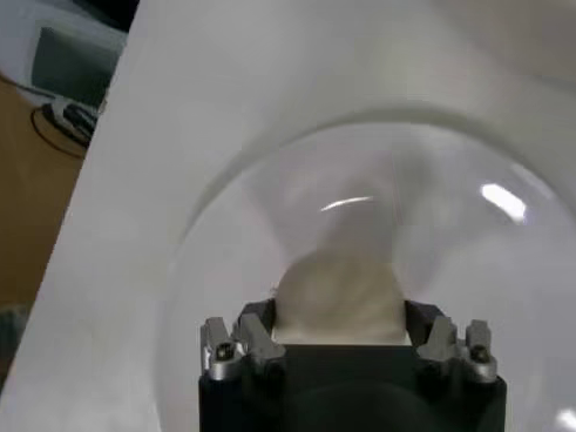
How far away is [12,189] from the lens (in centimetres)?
106.1

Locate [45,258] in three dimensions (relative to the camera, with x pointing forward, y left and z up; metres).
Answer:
(1.053, 0.630, -0.112)

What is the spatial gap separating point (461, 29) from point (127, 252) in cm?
29.9

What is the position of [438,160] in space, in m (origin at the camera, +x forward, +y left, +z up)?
(0.259, -0.104, 0.039)

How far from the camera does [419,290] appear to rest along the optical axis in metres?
0.273

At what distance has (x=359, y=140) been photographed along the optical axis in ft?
0.857

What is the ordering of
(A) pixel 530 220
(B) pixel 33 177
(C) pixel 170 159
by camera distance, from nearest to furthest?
(A) pixel 530 220 → (C) pixel 170 159 → (B) pixel 33 177

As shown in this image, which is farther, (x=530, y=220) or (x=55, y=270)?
(x=55, y=270)

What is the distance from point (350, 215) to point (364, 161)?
40mm

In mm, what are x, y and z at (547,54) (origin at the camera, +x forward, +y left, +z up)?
(269, -193, 120)

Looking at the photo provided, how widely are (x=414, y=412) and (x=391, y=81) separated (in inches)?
9.06

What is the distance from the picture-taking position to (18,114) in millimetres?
1053

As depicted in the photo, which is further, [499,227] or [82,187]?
[82,187]

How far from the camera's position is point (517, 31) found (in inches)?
10.67

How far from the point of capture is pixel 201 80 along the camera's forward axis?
0.292m

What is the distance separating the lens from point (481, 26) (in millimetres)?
274

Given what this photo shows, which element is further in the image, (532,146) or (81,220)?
(81,220)

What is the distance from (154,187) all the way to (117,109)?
64 mm

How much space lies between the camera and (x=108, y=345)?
29.6 cm

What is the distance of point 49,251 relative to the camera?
41.37 inches

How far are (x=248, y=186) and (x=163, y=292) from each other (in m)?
0.095

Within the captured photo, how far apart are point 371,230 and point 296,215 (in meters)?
0.055

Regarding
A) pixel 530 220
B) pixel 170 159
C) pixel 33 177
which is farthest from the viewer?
pixel 33 177
